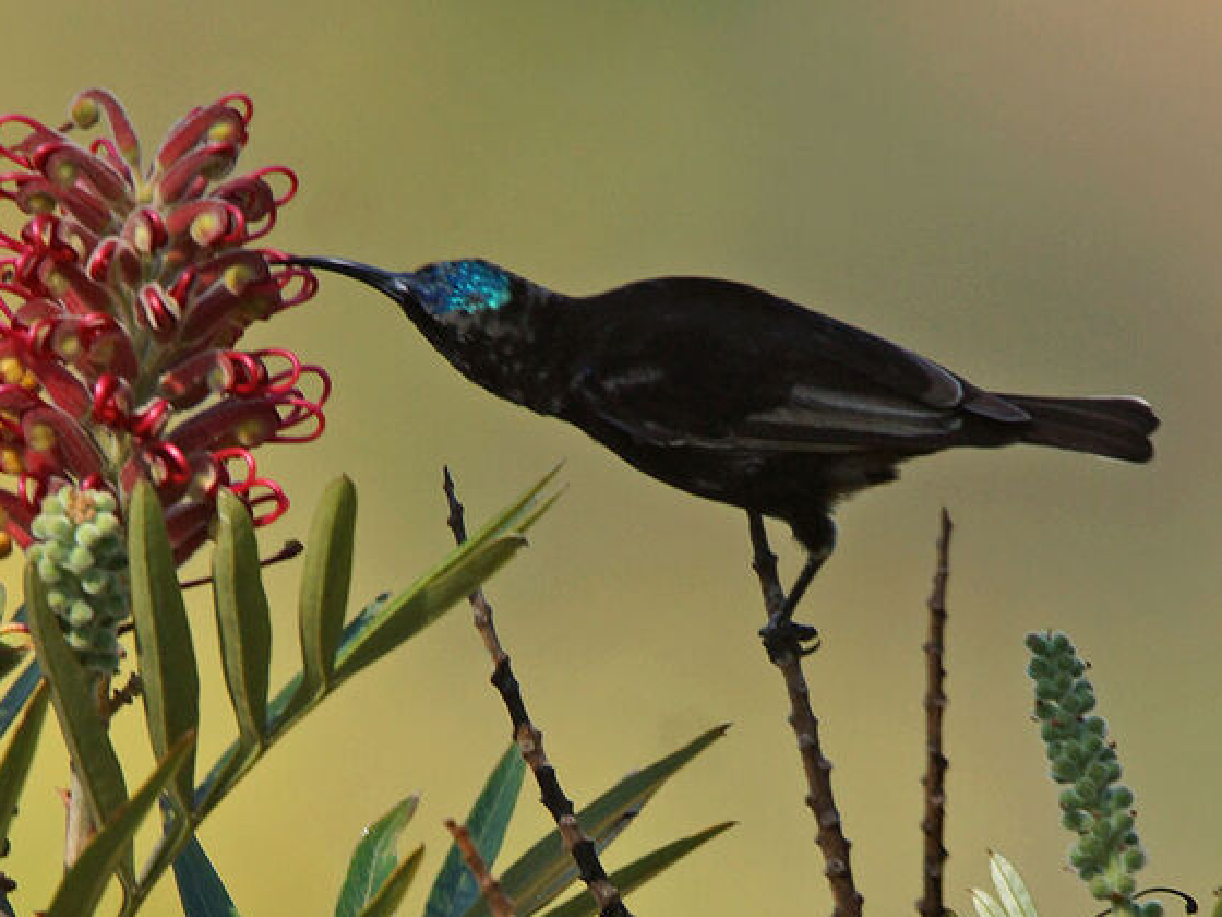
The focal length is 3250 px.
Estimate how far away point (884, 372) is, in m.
0.591
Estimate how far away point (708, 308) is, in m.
0.623
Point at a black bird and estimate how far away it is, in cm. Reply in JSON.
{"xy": [732, 387], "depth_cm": 61.1}
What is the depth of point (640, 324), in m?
0.625
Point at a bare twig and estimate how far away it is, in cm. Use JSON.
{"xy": [828, 830], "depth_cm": 47.7}
